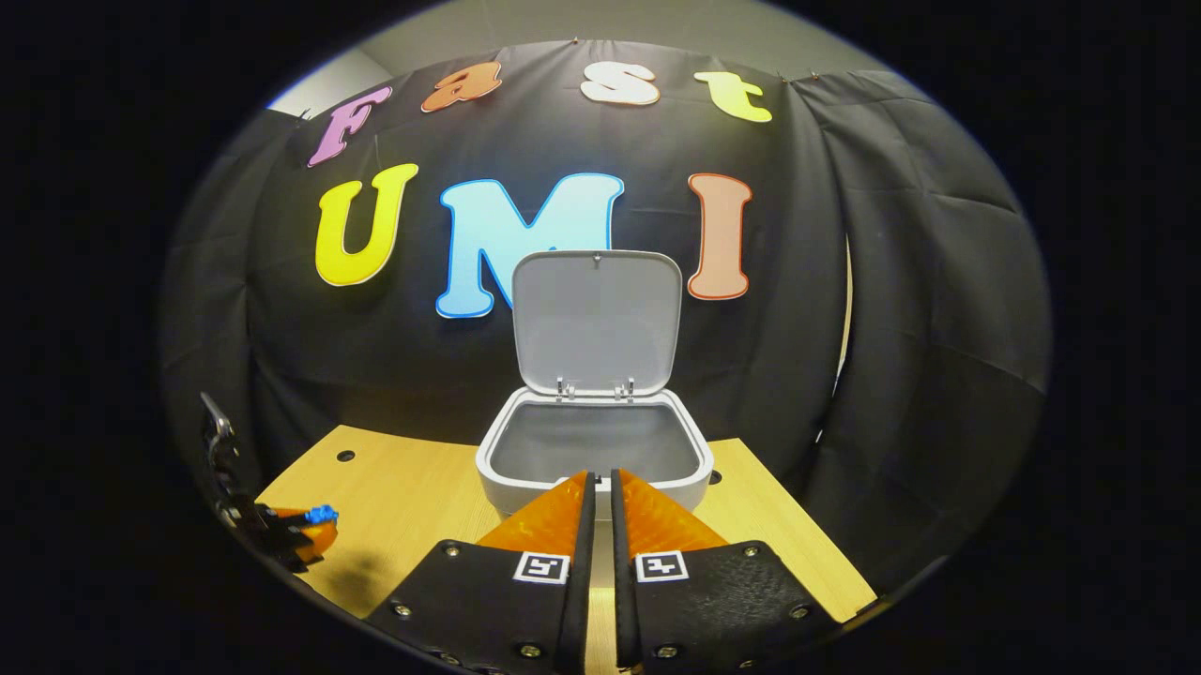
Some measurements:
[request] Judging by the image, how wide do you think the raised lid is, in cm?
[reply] 20.0
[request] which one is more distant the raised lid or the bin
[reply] bin
